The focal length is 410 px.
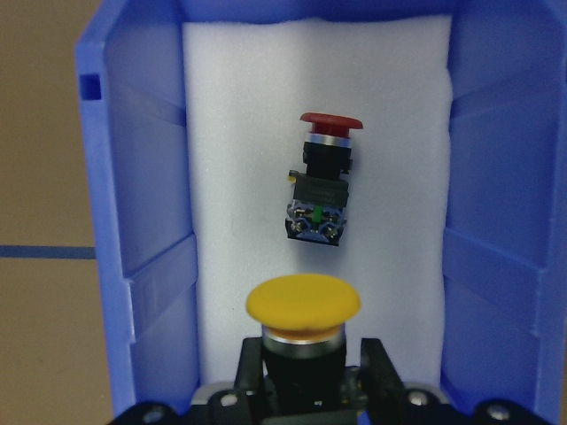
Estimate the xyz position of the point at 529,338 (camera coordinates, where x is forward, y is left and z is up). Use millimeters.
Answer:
(195, -116, -59)

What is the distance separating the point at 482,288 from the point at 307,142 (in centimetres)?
13.1

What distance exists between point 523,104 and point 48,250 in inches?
13.03

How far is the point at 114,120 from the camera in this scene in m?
0.19

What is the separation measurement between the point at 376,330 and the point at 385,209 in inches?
3.37

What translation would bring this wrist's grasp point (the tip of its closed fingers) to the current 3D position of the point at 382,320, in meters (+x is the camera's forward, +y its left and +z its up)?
(0.126, -0.055, -0.017)

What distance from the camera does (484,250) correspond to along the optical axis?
0.23m

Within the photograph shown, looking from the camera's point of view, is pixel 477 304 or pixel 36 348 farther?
pixel 36 348

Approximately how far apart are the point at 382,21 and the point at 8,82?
10.47 inches

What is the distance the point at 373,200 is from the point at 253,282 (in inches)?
3.87

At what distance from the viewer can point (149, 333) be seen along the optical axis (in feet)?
0.73

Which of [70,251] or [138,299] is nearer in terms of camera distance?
[138,299]

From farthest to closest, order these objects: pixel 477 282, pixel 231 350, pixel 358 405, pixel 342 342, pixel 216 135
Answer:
pixel 231 350 > pixel 216 135 > pixel 477 282 > pixel 342 342 > pixel 358 405

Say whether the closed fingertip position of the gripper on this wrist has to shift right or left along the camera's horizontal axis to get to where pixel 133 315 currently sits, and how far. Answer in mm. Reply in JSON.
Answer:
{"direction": "left", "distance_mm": 87}

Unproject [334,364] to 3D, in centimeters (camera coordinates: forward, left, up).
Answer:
(13.5, -1.6, -4.9)

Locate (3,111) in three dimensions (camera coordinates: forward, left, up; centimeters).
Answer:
(30.0, 20.7, 7.6)

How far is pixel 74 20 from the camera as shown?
290 mm

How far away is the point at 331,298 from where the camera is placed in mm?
149

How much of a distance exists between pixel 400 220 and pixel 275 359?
0.538ft

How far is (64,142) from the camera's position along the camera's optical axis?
0.30m

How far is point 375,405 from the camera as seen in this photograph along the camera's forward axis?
12.3 centimetres

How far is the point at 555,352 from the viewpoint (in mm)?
188

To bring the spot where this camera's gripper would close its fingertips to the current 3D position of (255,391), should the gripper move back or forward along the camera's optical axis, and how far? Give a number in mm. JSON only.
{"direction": "back", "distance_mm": 38}

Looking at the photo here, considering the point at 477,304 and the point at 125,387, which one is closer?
the point at 125,387

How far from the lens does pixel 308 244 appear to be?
27.6cm

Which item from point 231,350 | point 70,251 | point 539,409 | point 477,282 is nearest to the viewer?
point 539,409

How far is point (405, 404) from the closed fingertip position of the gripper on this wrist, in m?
0.06
